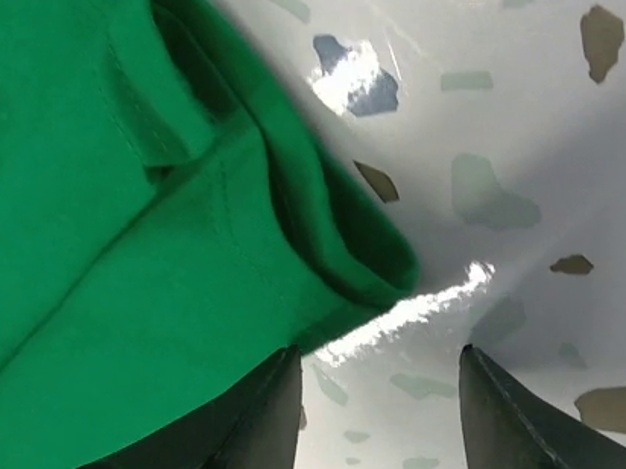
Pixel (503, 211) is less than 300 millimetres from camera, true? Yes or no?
yes
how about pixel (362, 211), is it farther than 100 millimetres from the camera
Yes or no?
yes
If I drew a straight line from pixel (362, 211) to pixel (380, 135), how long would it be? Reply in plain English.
Looks like 18 millimetres.
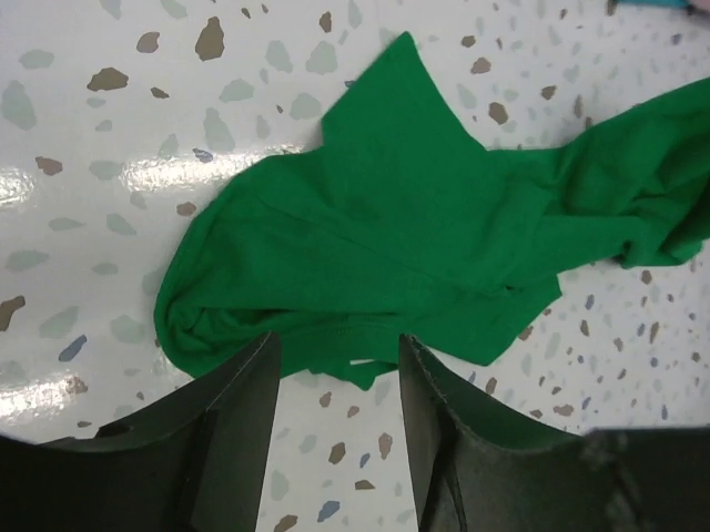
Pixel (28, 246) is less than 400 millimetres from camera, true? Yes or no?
yes
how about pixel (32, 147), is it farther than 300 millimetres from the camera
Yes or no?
no
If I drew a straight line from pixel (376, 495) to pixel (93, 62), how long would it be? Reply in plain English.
Looks like 329 millimetres.
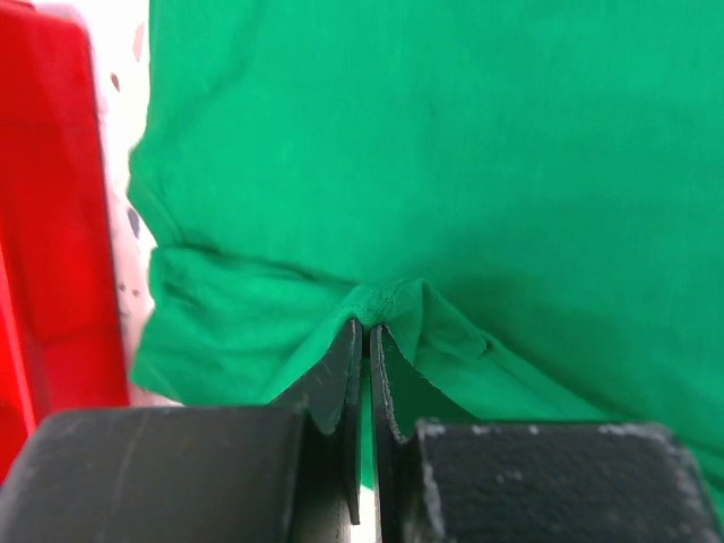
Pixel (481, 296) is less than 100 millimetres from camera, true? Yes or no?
no
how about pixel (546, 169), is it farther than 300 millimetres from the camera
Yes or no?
no
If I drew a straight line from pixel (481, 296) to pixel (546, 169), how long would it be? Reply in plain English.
Looks like 59 millimetres.
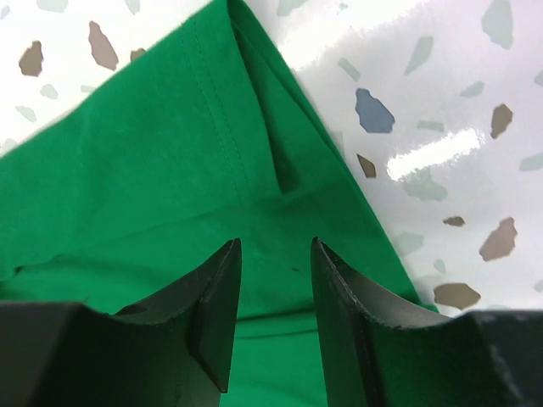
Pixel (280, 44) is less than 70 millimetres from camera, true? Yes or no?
no
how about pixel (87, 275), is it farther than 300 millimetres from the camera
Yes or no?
no
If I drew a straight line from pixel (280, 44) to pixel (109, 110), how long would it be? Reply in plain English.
Looks like 81 millimetres.
